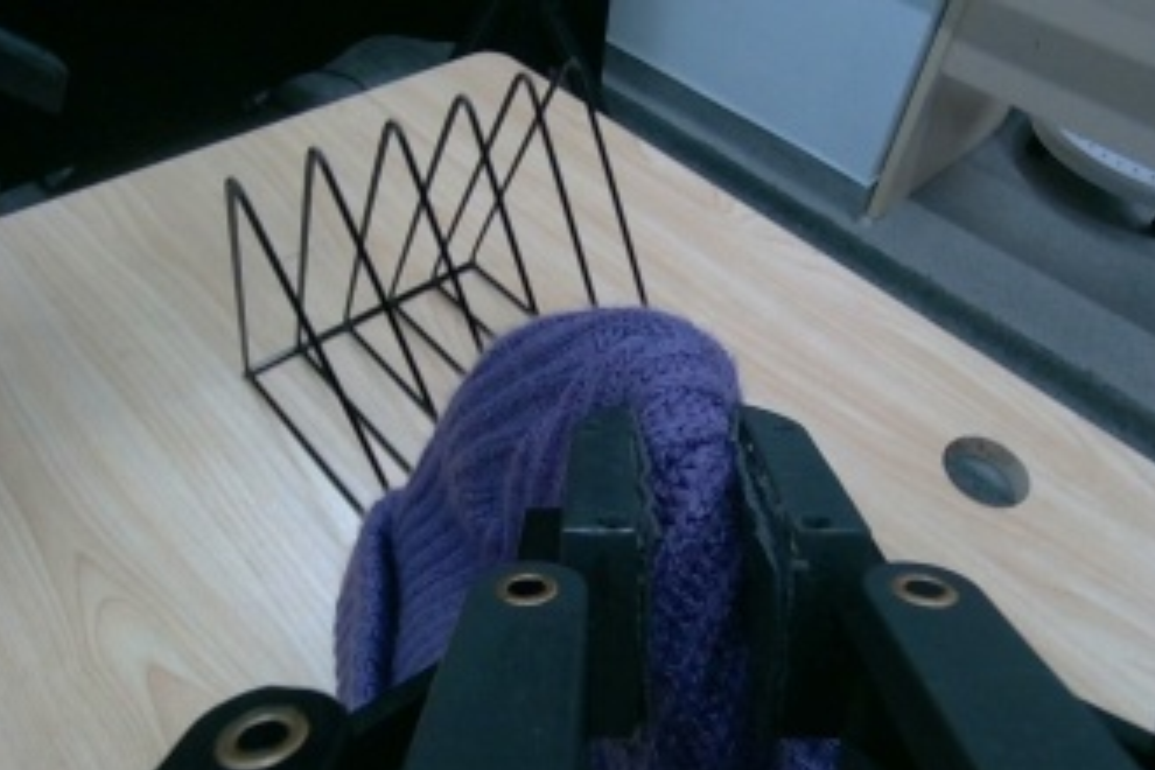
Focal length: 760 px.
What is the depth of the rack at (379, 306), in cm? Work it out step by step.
True span ≈ 26.7 cm
Edges: (243, 361), (629, 226)
Span in the image = sqrt((629 - 243)^2 + (361 - 226)^2) = 409 px
Distance = focal length * true span / span in the image = 760 * 26.7 / 409 = 49.6 cm
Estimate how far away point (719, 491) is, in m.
0.095
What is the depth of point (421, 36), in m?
1.694
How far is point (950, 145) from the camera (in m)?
1.619
